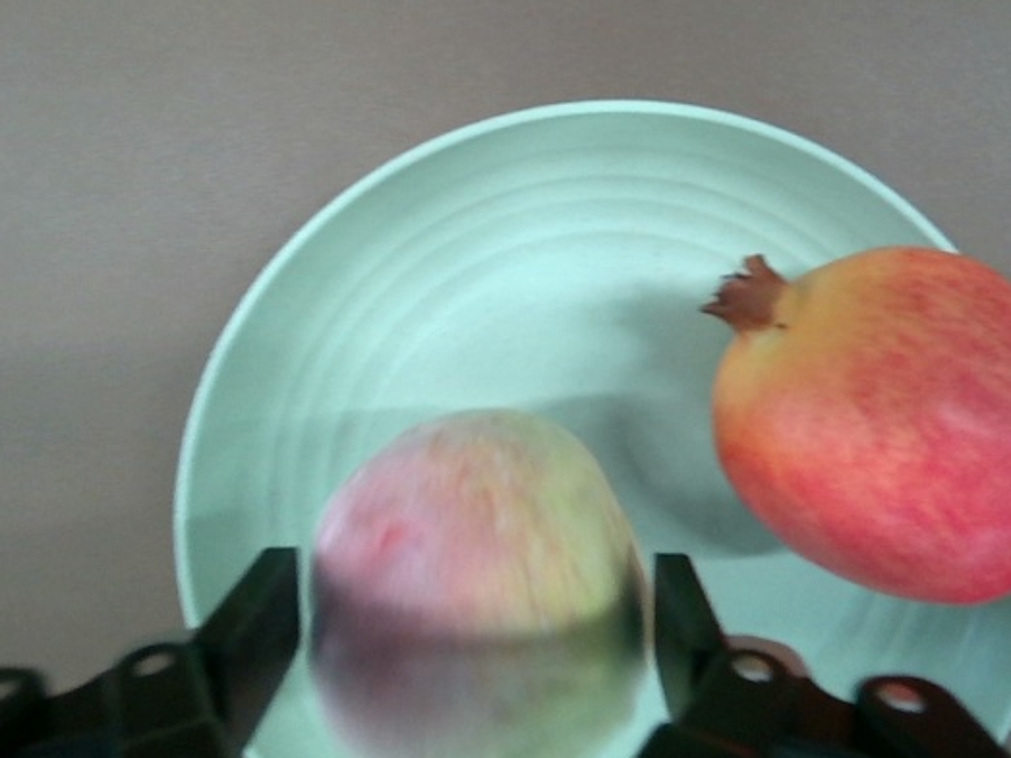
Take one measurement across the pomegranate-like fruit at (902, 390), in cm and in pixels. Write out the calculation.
True span ≈ 7.2 cm
Opposite edges: (894, 249), (916, 598)
Span in the image = √((916 − 894)² + (598 − 249)²) = 350 px
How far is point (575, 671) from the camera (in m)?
0.127
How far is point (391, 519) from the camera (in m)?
0.137
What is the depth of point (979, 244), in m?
0.212
